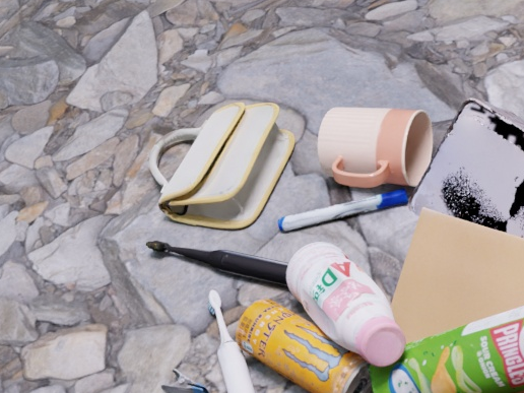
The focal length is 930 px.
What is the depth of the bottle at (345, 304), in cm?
86.9
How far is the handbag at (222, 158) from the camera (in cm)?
110.4
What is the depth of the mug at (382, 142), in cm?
102.0
